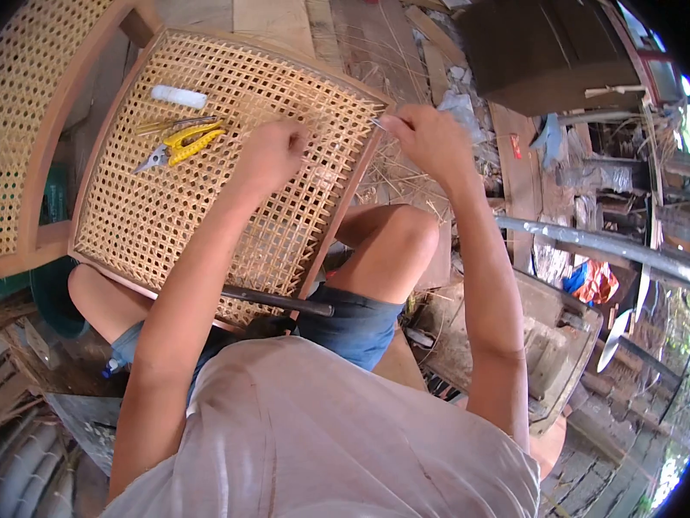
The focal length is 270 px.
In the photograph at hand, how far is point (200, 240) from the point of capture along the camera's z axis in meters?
0.249

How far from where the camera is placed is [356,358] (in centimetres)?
46.4

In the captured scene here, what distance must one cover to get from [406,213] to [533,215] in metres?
1.266

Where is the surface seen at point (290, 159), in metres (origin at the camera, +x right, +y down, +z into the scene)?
(-0.063, -0.119, 0.297)

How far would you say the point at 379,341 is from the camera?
1.598 feet

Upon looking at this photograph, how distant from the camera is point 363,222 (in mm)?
552

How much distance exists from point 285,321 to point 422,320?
0.962 metres

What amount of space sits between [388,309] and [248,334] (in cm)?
24.8

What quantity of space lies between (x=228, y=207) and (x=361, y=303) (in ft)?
0.920

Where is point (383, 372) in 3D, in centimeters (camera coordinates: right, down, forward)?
(16.1, 44.8, 98.6)

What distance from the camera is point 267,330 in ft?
1.407

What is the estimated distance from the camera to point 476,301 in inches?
11.40

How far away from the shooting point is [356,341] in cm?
45.3

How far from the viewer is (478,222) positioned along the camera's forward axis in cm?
26.2

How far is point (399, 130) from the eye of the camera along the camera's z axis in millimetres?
294

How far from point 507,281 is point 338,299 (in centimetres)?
28.9

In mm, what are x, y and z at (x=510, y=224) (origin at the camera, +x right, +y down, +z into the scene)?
(691, -151, 945)
